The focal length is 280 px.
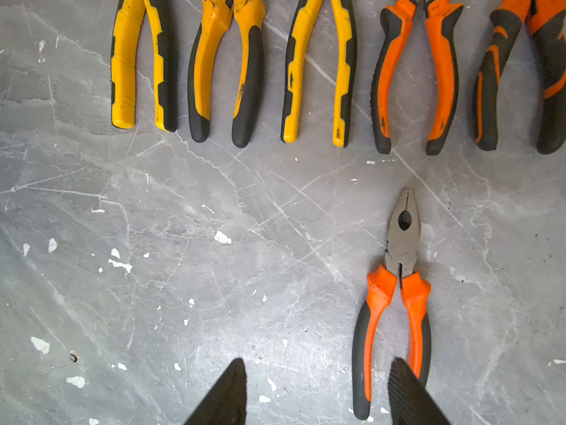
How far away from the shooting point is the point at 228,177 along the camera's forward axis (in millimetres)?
236

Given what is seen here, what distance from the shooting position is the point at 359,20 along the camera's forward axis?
206 mm

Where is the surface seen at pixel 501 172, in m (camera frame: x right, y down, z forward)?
(0.156, -0.026, 0.184)

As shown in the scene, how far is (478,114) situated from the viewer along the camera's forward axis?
173mm

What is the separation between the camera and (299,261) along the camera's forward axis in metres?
0.223

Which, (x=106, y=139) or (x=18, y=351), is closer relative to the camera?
(x=106, y=139)

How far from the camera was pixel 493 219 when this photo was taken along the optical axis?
0.186 meters

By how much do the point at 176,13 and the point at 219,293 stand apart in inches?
8.67

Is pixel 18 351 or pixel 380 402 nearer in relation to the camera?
pixel 380 402

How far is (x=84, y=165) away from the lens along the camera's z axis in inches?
10.62

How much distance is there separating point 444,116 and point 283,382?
0.733ft

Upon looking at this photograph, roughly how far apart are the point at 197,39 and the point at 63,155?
16.1 centimetres

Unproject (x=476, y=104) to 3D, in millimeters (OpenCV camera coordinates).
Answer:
(130, -67, 175)

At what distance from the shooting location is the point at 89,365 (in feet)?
0.896

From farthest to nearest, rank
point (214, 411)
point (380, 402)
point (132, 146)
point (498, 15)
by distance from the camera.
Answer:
point (132, 146)
point (380, 402)
point (498, 15)
point (214, 411)

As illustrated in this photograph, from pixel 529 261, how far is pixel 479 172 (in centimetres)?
6.8

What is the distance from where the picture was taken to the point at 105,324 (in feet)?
0.879

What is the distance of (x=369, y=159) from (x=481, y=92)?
8.2 centimetres

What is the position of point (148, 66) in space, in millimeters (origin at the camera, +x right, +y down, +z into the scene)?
(-113, -115, 252)

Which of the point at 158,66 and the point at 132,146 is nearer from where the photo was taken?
the point at 158,66

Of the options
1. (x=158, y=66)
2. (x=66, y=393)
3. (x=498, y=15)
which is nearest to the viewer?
(x=498, y=15)

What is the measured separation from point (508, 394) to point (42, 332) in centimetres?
39.9

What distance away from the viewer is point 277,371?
9.03 inches
